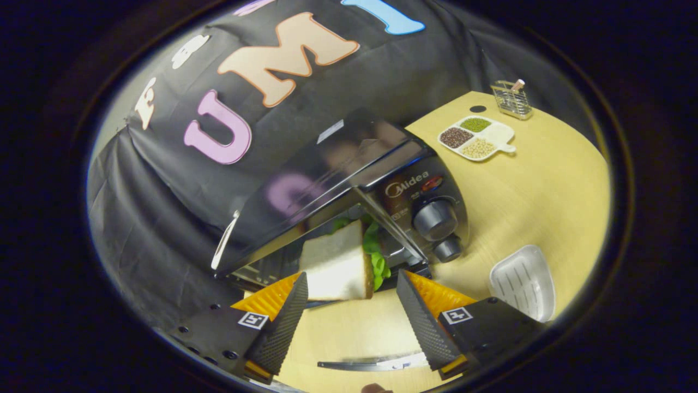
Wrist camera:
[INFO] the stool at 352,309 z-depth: no stool in view
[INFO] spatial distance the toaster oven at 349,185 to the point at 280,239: 7.7 cm
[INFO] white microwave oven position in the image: no white microwave oven in this image
